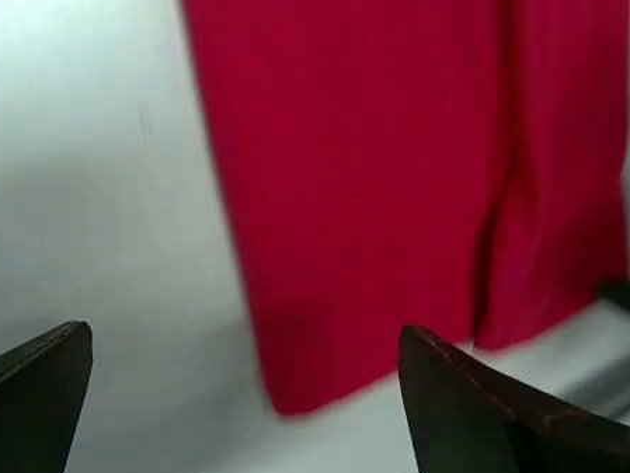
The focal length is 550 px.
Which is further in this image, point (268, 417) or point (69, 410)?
point (268, 417)

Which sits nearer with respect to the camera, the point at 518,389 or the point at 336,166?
the point at 518,389

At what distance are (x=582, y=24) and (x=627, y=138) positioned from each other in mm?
65

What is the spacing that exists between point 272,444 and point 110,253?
107mm

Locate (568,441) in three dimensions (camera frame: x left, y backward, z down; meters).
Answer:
(-0.033, -0.073, 0.027)

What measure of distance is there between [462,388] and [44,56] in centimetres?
13.3

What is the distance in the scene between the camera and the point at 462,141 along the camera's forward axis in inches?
8.91

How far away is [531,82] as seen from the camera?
23.4 centimetres

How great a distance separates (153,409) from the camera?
189 mm

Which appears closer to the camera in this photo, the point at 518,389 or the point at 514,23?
the point at 518,389

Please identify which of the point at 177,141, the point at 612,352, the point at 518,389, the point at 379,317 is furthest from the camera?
the point at 612,352

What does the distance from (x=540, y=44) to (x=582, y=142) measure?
0.178ft

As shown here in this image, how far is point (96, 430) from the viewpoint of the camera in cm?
17.9

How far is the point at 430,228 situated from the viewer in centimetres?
22.9

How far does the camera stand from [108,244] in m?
0.17

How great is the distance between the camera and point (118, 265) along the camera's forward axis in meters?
0.17

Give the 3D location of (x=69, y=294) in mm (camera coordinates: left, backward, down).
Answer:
(76, -164, 18)

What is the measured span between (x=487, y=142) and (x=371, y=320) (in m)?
0.09

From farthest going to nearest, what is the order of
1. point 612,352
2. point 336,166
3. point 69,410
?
point 612,352
point 336,166
point 69,410

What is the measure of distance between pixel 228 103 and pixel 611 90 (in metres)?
0.18

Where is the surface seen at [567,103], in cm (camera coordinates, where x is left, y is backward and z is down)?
(-10.8, -25.2, -5.7)

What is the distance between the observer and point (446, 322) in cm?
24.8

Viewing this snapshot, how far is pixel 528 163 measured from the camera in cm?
24.4
